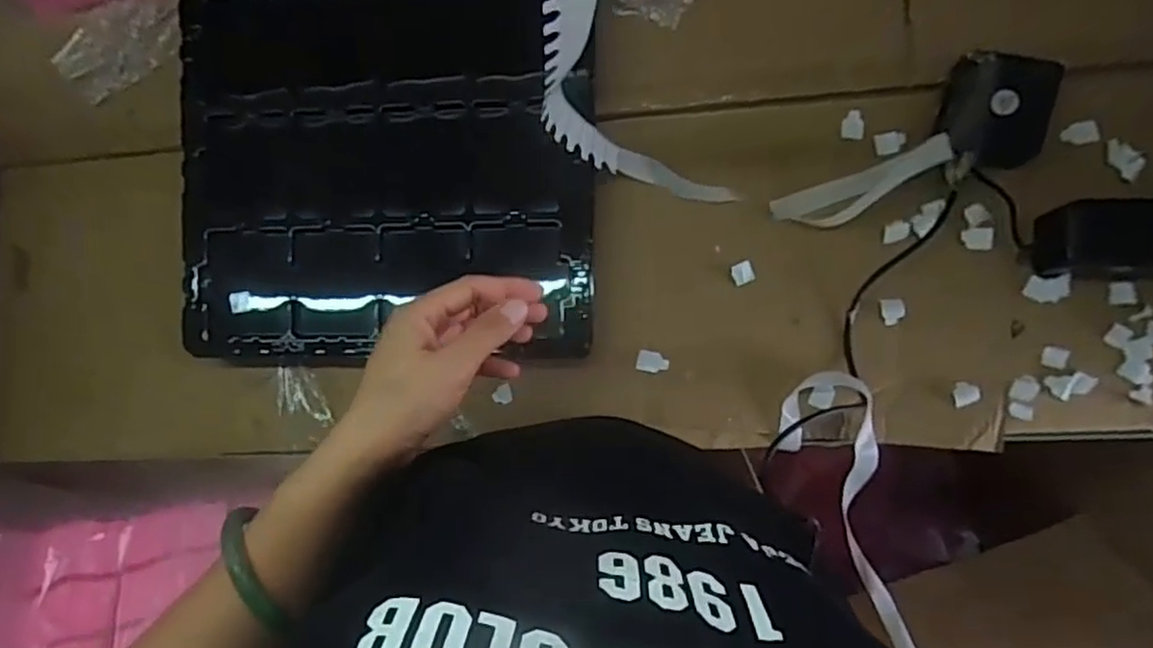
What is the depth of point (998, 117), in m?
0.551
